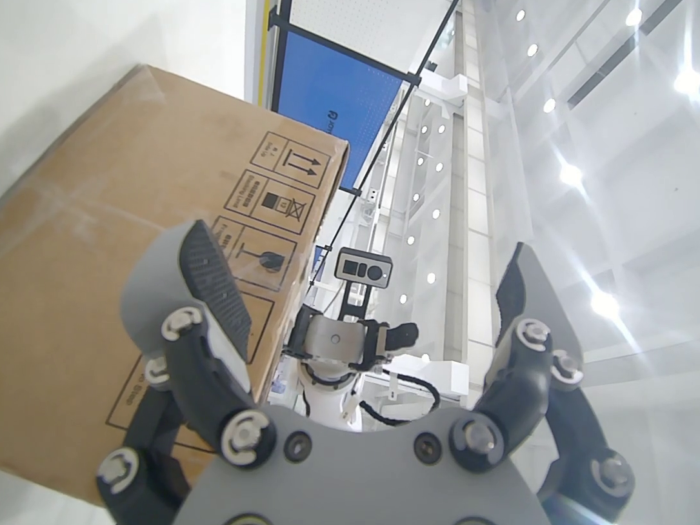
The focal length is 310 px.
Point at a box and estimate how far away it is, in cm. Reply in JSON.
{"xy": [43, 387], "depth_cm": 11.9}
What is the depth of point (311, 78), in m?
2.408
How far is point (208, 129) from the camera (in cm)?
20.5
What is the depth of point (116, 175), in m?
0.169
